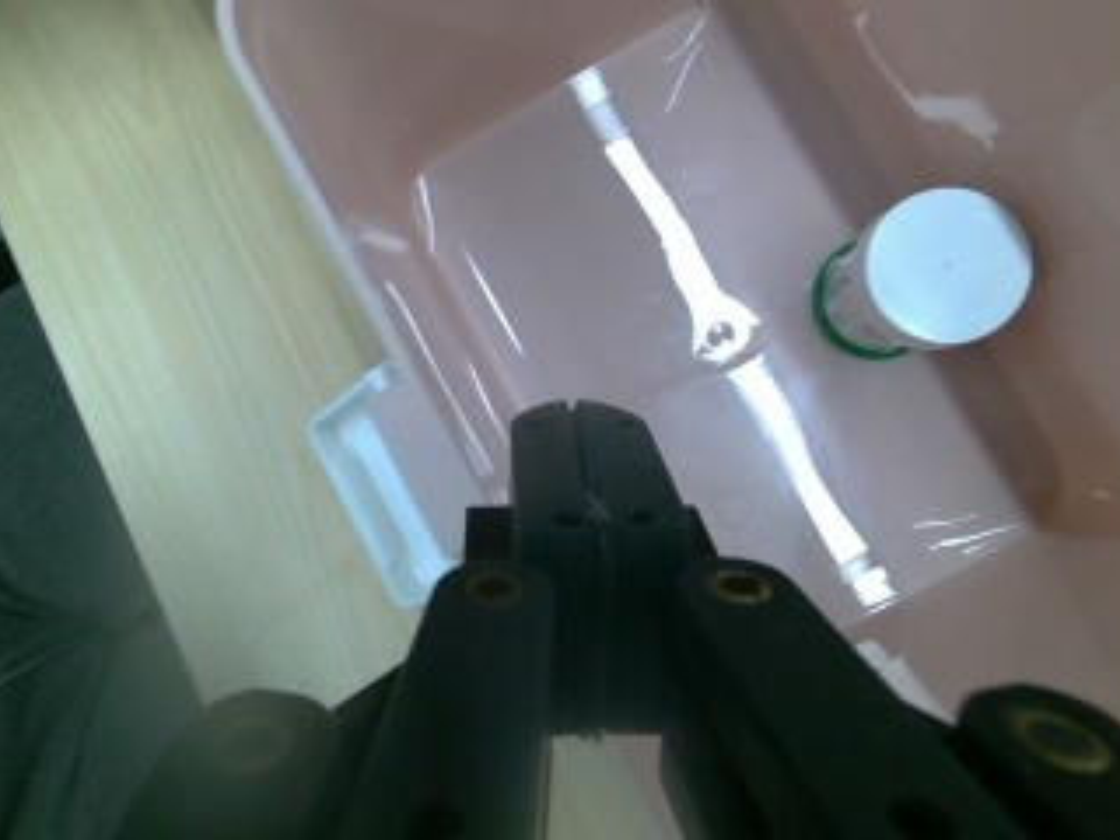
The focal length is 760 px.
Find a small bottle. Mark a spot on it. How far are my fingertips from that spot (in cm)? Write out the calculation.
Where the fingertips would meet: at (566, 463), depth ≈ 11.2 cm
Small bottle: at (922, 288), depth ≈ 19.1 cm
Forward = object depth − fingertip depth = 19.1 − 11.2 = 7.9 cm
Right of the fingertips ≈ 9.6 cm
Down from the fingertips ≈ -3.9 cm
Total distance = √(forward² + right² + down²) = √(7.9² + 9.6² + (-3.9)²) = 13.0 cm
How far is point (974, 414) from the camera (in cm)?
24.4
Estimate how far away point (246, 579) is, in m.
0.272
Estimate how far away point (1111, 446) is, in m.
0.224
